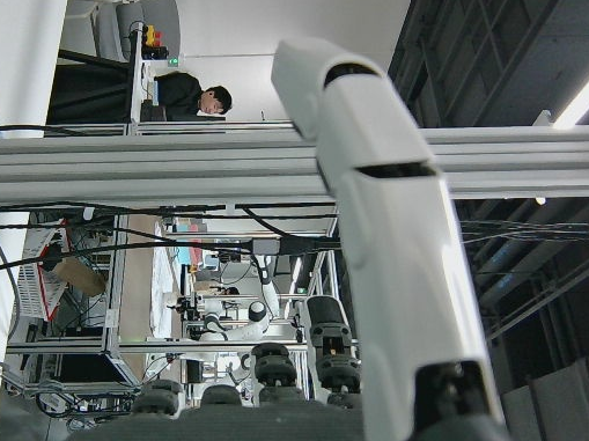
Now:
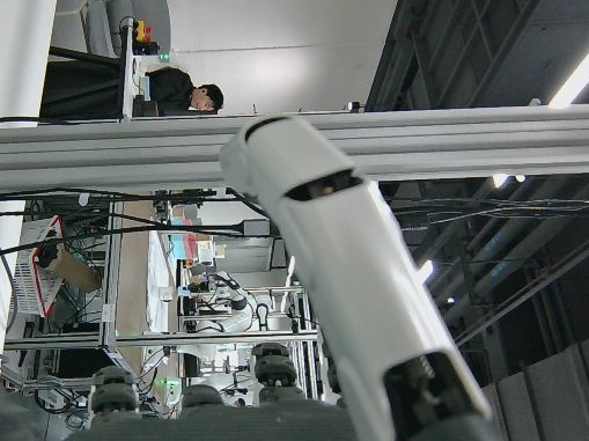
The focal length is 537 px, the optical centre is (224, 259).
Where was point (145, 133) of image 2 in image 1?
[154, 147]
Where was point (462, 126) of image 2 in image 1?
[482, 146]
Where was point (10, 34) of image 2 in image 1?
[19, 38]
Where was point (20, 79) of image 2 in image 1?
[28, 83]
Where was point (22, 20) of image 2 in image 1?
[31, 24]
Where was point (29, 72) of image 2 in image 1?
[37, 76]
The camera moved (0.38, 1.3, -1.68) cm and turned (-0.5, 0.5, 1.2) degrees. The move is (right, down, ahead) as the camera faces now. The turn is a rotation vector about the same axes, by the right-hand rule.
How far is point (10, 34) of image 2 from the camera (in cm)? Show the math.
Match in image 1: (19, 38)
Lens distortion: small
Without the rotation = (19, 38) rotated by (0.5, -0.5, -1.2) degrees = (8, 36)
Disparity in x = 8 - 10 = -2 px, too small to triangulate
Estimated depth ≈ 126.6 cm
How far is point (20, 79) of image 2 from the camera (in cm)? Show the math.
Match in image 1: (28, 83)
Lens distortion: small
Without the rotation = (28, 83) rotated by (0.5, -0.5, -1.2) degrees = (18, 81)
Disparity in x = 18 - 20 = -2 px, too small to triangulate
Estimated depth ≈ 131.1 cm
